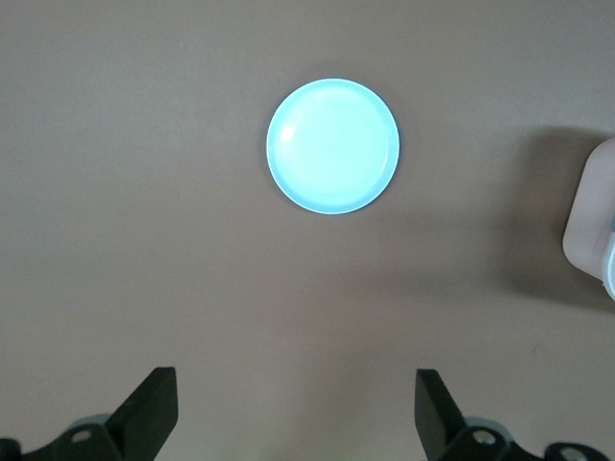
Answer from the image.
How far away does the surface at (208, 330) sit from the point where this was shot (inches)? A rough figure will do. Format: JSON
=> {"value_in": 25}
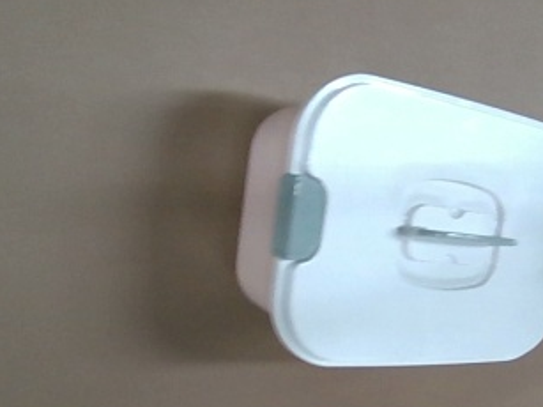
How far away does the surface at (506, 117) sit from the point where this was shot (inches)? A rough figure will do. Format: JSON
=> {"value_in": 24}
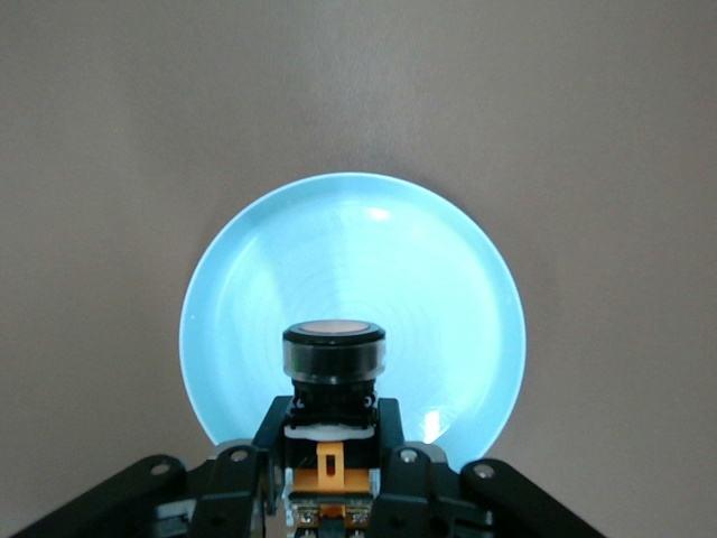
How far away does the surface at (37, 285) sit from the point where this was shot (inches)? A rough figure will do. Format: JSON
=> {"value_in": 10}
